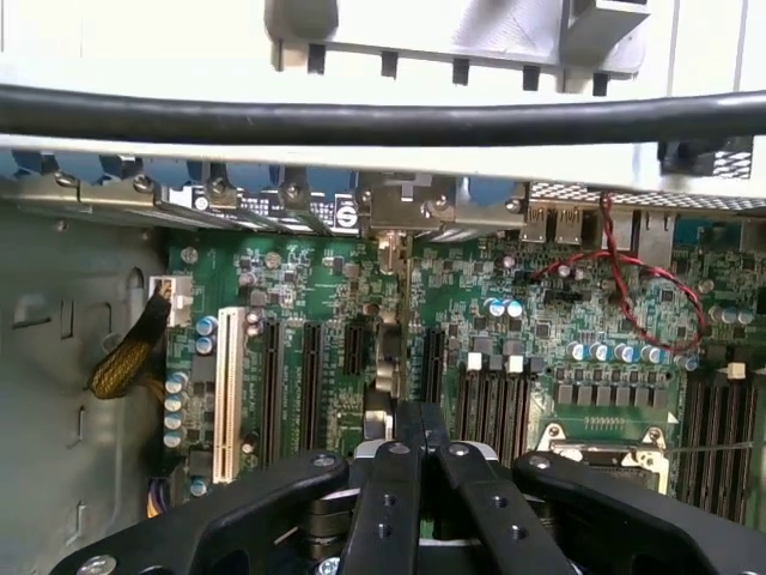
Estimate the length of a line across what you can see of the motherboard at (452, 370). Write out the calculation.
Physical span ~ 30.4 cm
Opposite edges: (167, 358), (751, 383)
Span in the image = sqrt((751 - 167)**2 + (383 - 358)**2) = 585 px
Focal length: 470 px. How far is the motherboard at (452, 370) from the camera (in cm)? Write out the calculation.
Distance from the camera = focal length * physical span / span in the image = 470 * 30.4 / 585 = 24.4 cm
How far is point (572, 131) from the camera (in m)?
0.08
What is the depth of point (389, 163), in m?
0.09
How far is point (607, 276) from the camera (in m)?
0.25
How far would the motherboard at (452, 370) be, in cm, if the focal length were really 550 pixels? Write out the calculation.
Distance from the camera = focal length * physical span / span in the image = 550 * 30.4 / 585 = 28.6 cm
